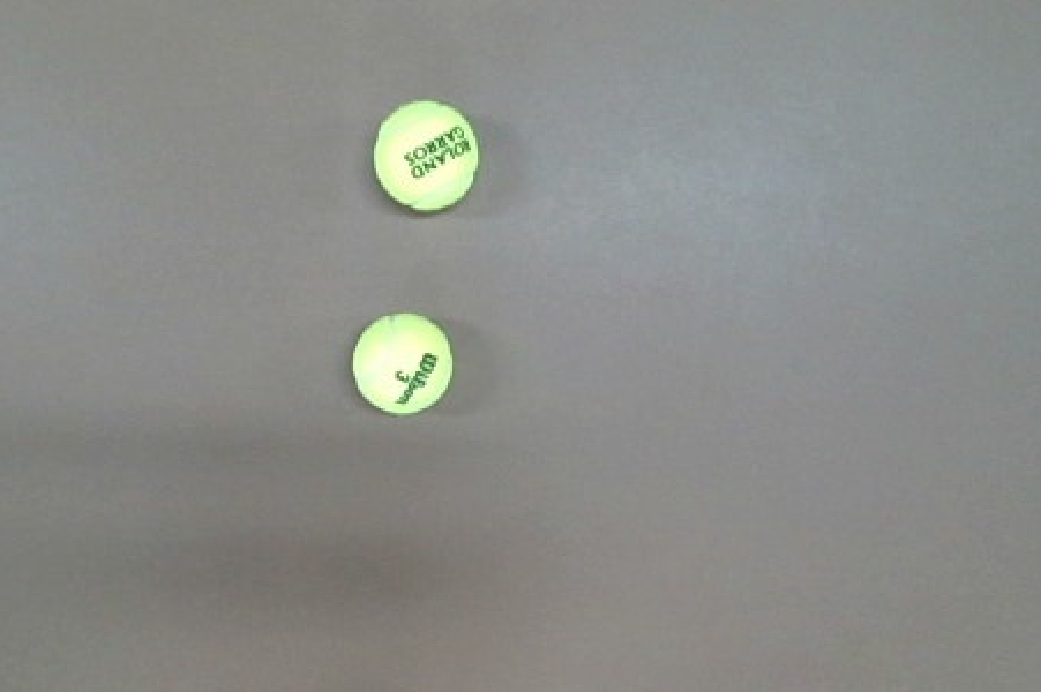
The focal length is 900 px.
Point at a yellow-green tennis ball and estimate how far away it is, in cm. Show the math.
Position in the image: (423, 144)
Endpoints: (427, 102), (427, 211)
Span in pixels = 211 - 102 = 109 px
Real span ~ 6.7 cm
Depth = focal length * real span / span in pixels = 900 * 6.7 / 109 = 55.3 cm
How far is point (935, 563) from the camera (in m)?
0.651
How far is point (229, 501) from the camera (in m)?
0.666
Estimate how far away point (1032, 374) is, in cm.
62.5
